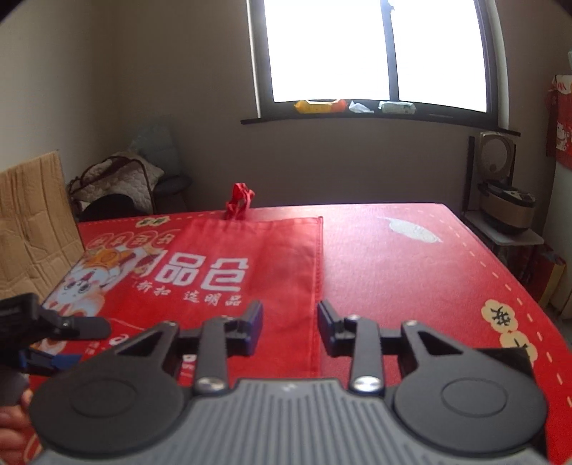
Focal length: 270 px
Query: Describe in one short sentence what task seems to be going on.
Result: A gripper is held over a red-covered table, perhaps to handle the red cloth lying on it.
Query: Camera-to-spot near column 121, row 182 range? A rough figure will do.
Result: 964 millimeters.
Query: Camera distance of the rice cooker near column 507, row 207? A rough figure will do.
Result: 903 millimeters.
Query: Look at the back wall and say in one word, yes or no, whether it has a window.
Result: Yes
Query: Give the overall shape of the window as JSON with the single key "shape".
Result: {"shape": "rectangular"}
